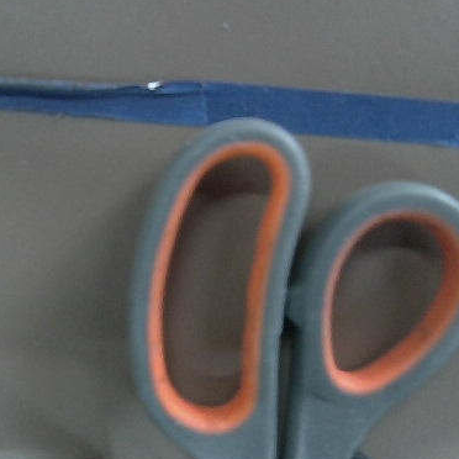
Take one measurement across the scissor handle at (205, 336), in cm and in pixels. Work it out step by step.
True span ≈ 3.5 cm
Opposite edges: (129, 329), (278, 344)
Apparent span = √((278 - 129)² + (344 - 329)²) = 150 px
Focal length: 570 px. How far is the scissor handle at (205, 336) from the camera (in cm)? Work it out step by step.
Distance from the camera = focal length · true span / apparent span = 570 · 3.5 / 150 = 13.3 cm
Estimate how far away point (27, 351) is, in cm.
13.5
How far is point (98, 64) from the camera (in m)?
0.126
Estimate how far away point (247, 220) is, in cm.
13.2
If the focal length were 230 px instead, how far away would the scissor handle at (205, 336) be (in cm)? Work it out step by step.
Distance from the camera = focal length · true span / apparent span = 230 · 3.5 / 150 = 5.4 cm
